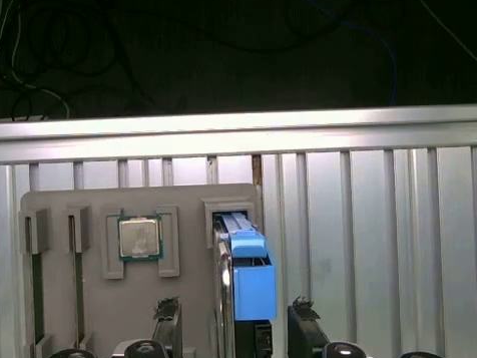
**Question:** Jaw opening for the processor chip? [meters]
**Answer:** 0.035 metres

